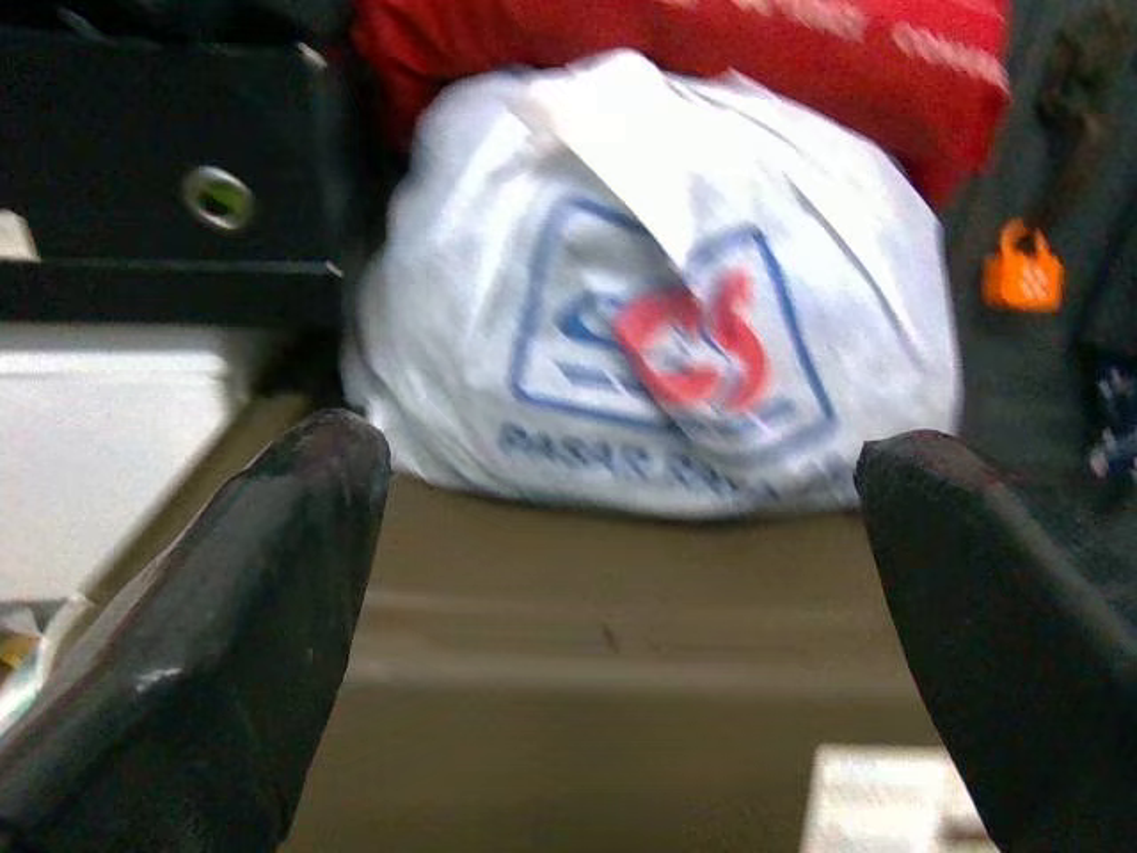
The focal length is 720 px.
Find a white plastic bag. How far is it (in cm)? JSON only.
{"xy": [652, 292], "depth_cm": 31.7}
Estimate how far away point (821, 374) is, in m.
0.338
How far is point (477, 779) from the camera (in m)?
0.253
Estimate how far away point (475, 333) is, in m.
0.329
